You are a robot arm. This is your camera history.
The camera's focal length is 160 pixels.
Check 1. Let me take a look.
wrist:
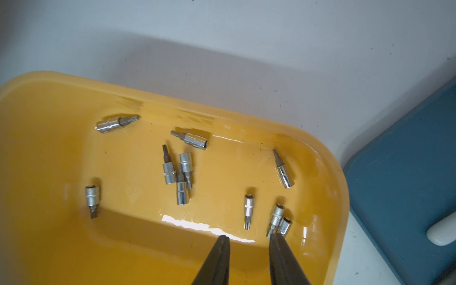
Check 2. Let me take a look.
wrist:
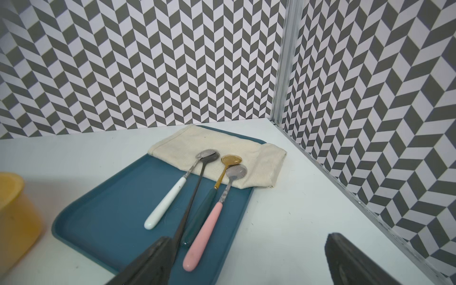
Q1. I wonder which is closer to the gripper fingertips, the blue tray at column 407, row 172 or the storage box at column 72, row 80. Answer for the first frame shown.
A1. the storage box

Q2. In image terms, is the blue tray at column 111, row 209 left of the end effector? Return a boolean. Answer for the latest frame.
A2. true

